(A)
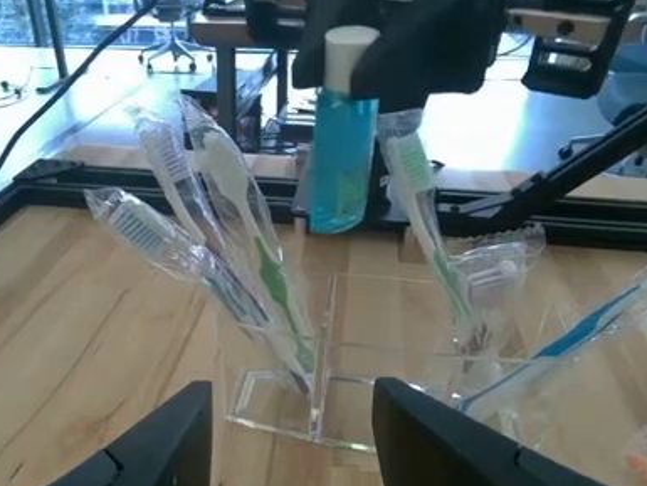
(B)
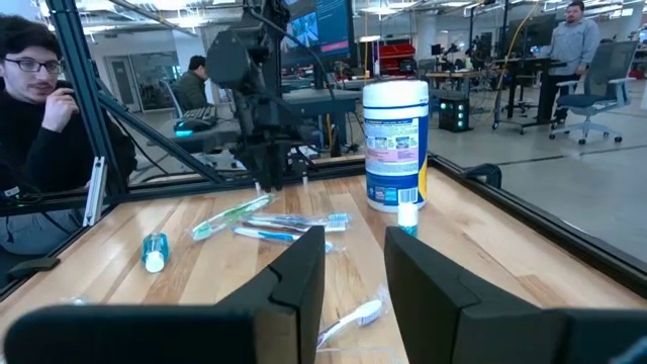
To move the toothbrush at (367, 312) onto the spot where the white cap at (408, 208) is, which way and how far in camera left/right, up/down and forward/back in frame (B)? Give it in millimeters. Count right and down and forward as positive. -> 51, -103, 40
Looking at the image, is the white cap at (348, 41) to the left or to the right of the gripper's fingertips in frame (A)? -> right
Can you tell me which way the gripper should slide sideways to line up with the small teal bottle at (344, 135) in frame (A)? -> right
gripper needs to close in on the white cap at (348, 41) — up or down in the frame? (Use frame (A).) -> up
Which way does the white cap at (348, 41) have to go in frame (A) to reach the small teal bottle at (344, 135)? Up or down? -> down
